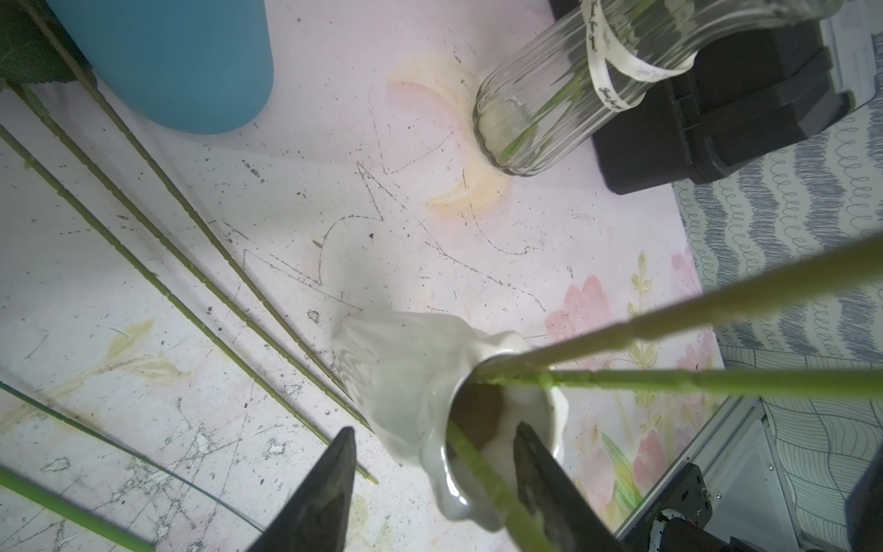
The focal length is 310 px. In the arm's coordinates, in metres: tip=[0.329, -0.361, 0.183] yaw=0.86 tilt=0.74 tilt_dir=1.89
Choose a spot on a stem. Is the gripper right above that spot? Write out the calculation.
Stem: at (78, 512)
Going straight down, the gripper lands at: (345, 367)
Gap right in the picture ≈ -0.145 m
Gap up in the picture ≈ -0.065 m
Picture right, in the arm's axes = (cos(yaw), sin(yaw)) = (cos(0.86), sin(0.86)) = (0.652, 0.758)
Picture up, in the arm's axes = (-sin(yaw), cos(yaw)) = (-0.758, 0.652)
Move = gap right × picture right + gap up × picture up = -0.145 × (0.652, 0.758) + (-0.065) × (-0.758, 0.652) = (-0.045, -0.152) m
Target = tip + move = (0.329, -0.361) + (-0.045, -0.152) = (0.284, -0.513) m
Length of the move = √((-0.045)² + (-0.152)²) = 0.159 m
Lined up (within 0.02 m)? 0.159 ≥ 0.02, so no
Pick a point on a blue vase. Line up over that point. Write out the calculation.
Blue vase: at (182, 56)
Going straight down, the gripper lands at: (345, 367)
Gap right in the picture ≈ -0.097 m
Gap up in the picture ≈ 0.154 m
Picture right, in the arm's axes = (cos(yaw), sin(yaw)) = (cos(0.86), sin(0.86)) = (0.652, 0.758)
Picture up, in the arm's axes = (-sin(yaw), cos(yaw)) = (-0.758, 0.652)
Move = gap right × picture right + gap up × picture up = -0.097 × (0.652, 0.758) + 0.154 × (-0.758, 0.652) = (-0.180, 0.027) m
Target = tip + move = (0.329, -0.361) + (-0.180, 0.027) = (0.149, -0.334) m
Length of the move = √((-0.180)² + 0.027²) = 0.182 m
Already lined up (within 0.02 m)? 0.182 ≥ 0.02, so no
